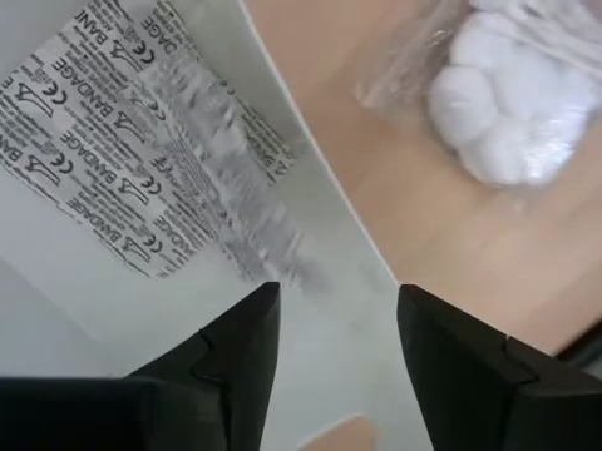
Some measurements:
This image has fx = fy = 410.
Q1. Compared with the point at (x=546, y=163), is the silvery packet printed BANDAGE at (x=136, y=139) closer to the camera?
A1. Yes.

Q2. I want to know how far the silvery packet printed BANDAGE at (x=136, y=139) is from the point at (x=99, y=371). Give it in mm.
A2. 112mm.

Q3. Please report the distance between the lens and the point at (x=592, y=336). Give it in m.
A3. 0.270m.

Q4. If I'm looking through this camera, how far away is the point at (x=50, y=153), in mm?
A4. 150mm.

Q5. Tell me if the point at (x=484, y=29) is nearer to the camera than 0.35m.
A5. Yes.

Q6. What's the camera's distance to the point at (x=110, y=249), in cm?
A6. 16.8cm.

